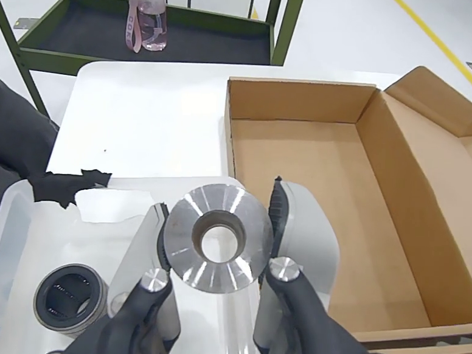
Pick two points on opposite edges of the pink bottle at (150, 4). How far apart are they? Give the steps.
Physical span ~ 9.6 cm
Opposite edges: (129, 4), (165, 4)
Span in the image = 165 - 129 = 36 px
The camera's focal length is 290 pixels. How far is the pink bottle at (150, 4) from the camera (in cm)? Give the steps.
Depth = focal length * physical span / span in the image = 290 * 9.6 / 36 = 77.3 cm
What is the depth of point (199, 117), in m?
0.435
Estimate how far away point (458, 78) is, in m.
1.761
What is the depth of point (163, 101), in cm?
44.7
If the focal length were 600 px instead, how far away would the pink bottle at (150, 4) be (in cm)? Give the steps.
Depth = focal length * physical span / span in the image = 600 * 9.6 / 36 = 160.0 cm
